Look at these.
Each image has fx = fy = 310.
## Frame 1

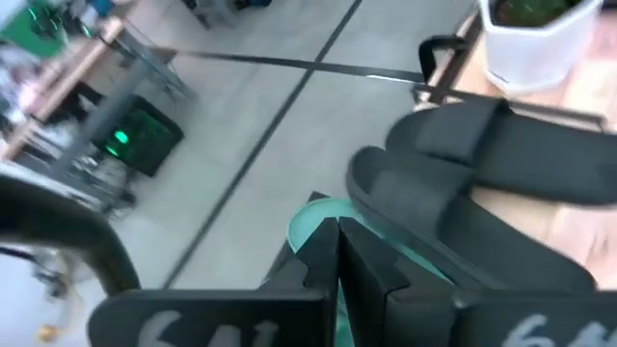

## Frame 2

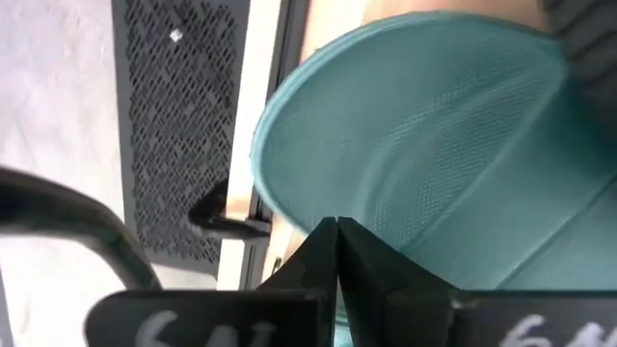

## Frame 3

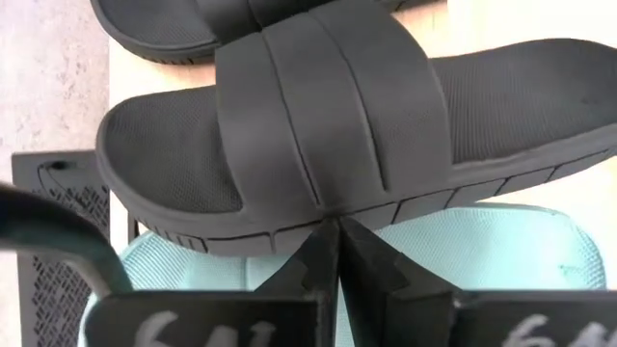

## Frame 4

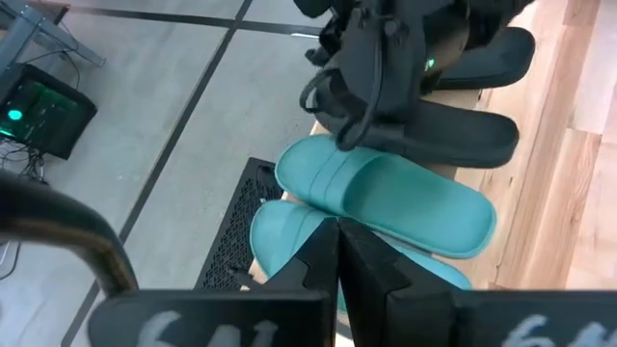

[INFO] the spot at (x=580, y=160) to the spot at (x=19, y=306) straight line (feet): 9
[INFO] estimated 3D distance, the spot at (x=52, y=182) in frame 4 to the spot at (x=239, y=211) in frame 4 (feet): 7
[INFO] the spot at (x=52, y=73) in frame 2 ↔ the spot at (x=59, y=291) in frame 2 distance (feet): 3
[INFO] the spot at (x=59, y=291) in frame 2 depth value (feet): 5
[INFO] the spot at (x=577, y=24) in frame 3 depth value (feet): 1
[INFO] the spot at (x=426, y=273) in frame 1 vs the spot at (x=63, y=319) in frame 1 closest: spot at (x=426, y=273) in frame 1
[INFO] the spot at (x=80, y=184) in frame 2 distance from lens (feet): 4
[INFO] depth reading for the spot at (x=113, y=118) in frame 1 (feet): 7
